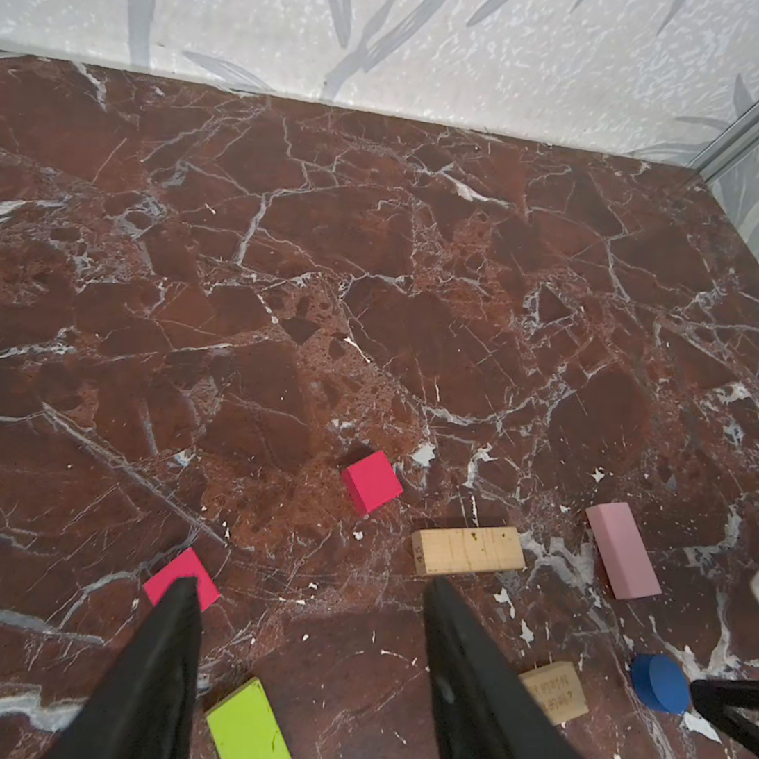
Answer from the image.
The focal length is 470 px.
On which side of the blue disc at (655, 673) do the gripper's jaws appear in the photo, left or right?
Left.
Which should be considered farther from the gripper's fingertips, the lime-green bar at (253, 714) or the pale pink bar at (628, 563)?
The pale pink bar.
To get to the blue disc at (655, 673), what vertical direction in the photo does the red cube at (373, 482) need to move in?
Down.
As the picture shows it, must the red cube at (373, 482) be moved right or left so that it lines up with the unmoving gripper?
Left.
